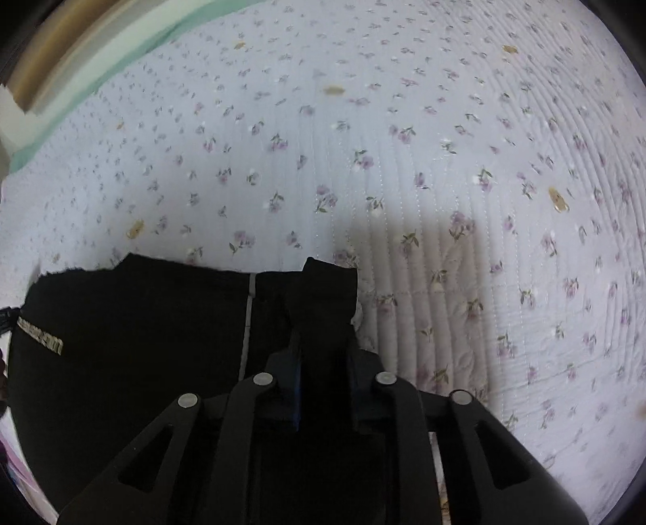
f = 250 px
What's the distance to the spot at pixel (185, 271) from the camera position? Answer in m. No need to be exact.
0.15 m

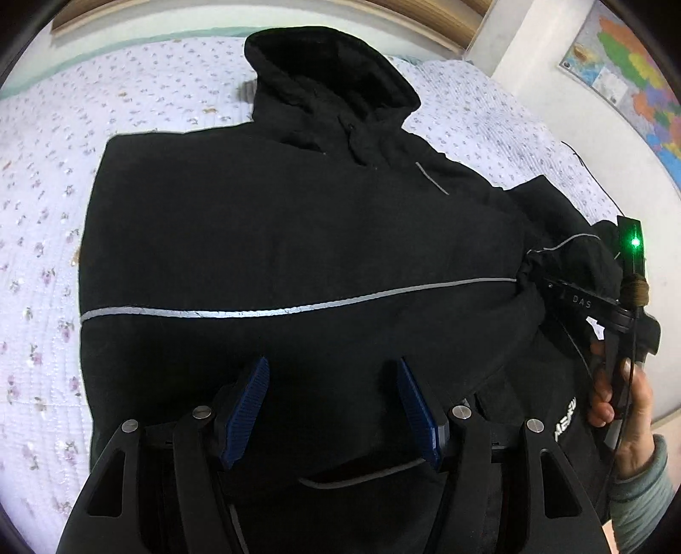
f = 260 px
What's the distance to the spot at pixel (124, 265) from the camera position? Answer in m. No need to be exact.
0.11 m

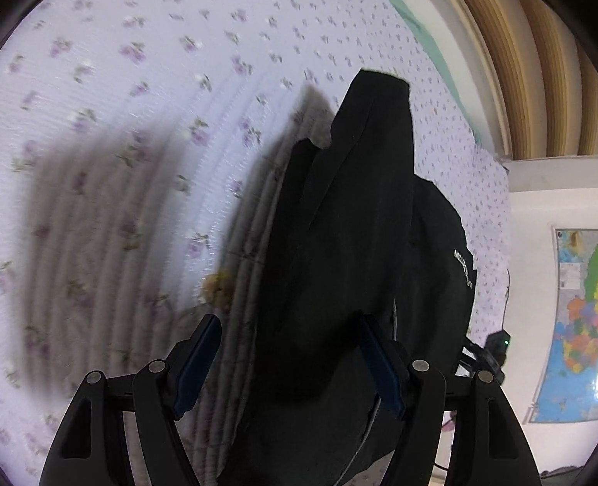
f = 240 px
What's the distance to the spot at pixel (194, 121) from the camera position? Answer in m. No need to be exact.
0.12 m

